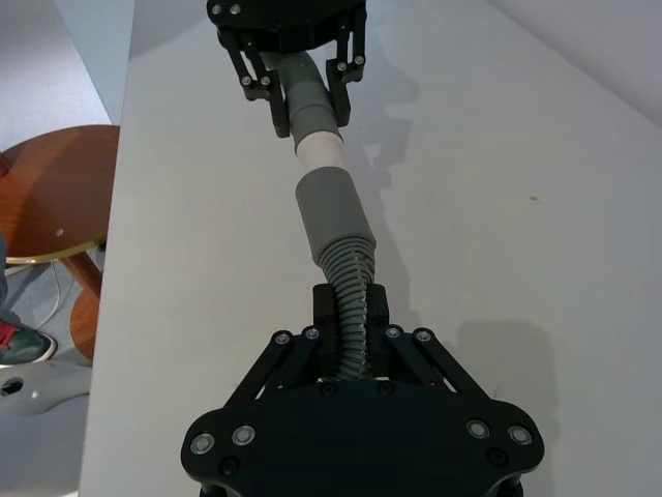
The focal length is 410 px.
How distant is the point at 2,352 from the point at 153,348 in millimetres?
984

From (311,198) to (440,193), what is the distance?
15.1cm

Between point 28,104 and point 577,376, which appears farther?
point 28,104

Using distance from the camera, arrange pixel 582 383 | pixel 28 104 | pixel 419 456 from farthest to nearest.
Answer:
1. pixel 28 104
2. pixel 582 383
3. pixel 419 456

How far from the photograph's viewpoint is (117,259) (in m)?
0.281

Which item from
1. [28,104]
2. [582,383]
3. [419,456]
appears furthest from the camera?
[28,104]

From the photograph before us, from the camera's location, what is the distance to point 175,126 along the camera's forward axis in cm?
36.4

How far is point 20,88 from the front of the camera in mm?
1741

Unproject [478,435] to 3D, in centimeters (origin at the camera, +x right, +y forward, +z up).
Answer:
(3.8, 10.4, -4.8)

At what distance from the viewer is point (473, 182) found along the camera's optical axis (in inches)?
12.16

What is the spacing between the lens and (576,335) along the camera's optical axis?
0.784 ft

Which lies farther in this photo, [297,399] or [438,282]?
[438,282]

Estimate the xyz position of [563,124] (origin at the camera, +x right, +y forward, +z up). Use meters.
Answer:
(0.194, 0.339, 0.104)

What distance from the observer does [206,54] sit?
0.436 metres

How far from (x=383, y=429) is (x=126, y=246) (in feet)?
0.807

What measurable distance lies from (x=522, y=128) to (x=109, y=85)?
31.36 inches

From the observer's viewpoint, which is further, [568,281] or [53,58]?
[53,58]

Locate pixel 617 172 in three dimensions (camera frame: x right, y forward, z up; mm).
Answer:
(219, 310, 59)

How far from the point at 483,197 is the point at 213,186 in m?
0.205

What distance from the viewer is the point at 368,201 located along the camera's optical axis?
0.999 ft

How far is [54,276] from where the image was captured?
3.698 feet

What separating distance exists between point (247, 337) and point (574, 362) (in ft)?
0.623

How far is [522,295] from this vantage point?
25.3cm
